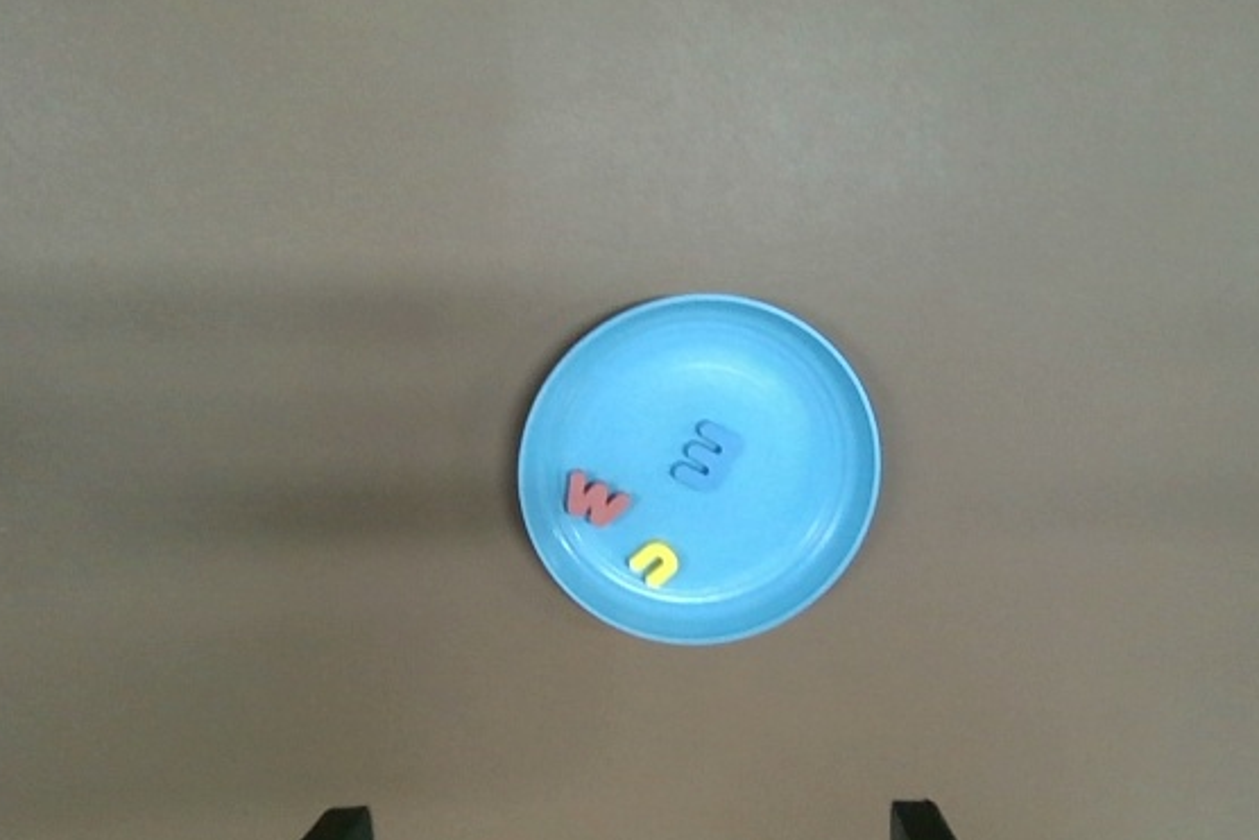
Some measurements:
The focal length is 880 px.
Is the blue plate at column 700, row 453 too wide for the fingers, given they open to 25 centimeters? Yes or no?
No
For the red letter at column 589, row 499 to reach the location of the blue plate at column 700, row 453, what distances along the camera's left/right, up/down and forward/back are needed? (Unit: cm)
Right by 6.1 centimeters, up by 2.5 centimeters, forward by 0.0 centimeters
